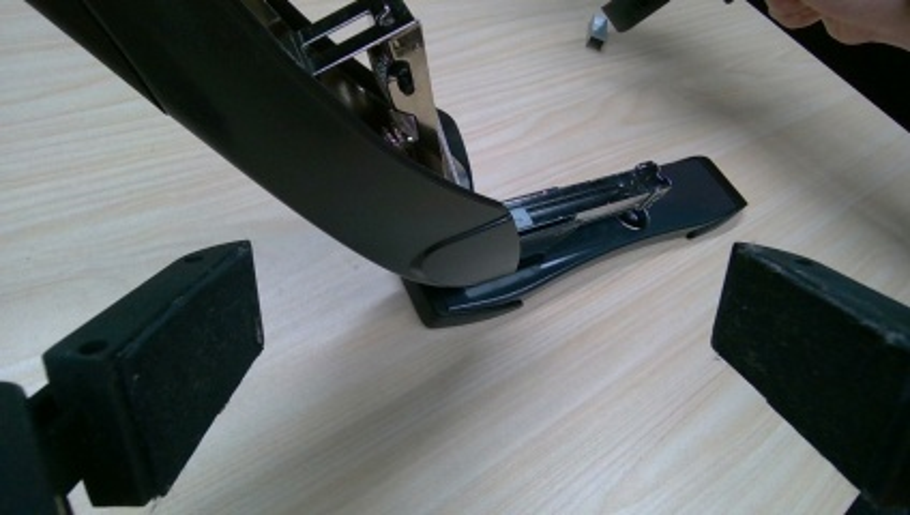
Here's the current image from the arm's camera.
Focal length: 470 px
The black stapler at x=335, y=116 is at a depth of 84 millimeters.
